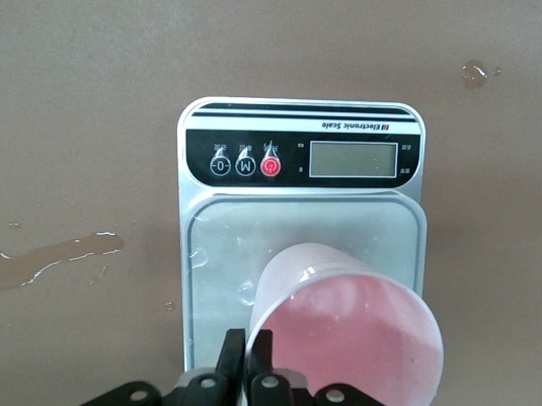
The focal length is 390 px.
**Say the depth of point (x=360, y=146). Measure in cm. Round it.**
Approx. 24 cm.

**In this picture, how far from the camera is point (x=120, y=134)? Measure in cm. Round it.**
Approx. 24 cm.

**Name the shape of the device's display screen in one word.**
Rectangular

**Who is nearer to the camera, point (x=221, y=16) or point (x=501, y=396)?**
Point (x=221, y=16).

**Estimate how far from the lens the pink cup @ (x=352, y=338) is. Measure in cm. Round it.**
Approx. 20 cm.

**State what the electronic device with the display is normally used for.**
It is used for weighing things.

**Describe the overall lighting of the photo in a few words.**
Fairly even, muted indoor lighting

